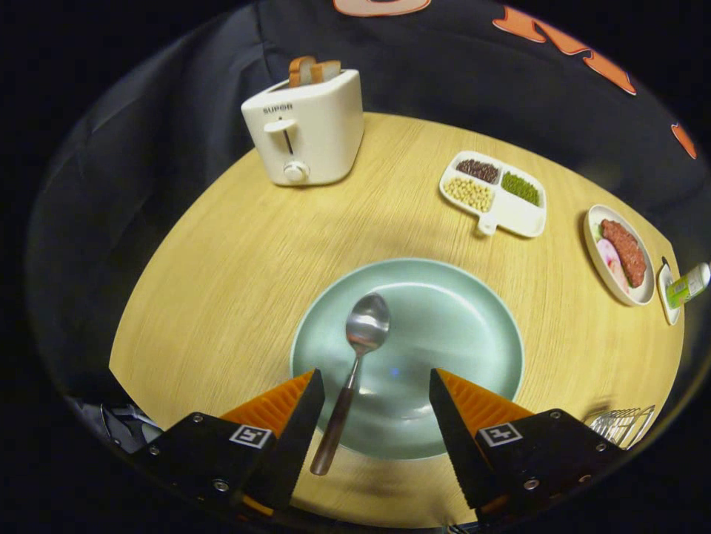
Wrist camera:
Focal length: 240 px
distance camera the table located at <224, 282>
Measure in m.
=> 0.275 metres.
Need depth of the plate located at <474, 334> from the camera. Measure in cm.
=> 20.9 centimetres.
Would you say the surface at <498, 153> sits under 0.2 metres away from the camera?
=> No.
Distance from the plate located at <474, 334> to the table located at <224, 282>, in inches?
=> 11.6 inches.
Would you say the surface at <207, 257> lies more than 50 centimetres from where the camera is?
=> No.
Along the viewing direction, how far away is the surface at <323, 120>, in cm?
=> 22.6 centimetres.
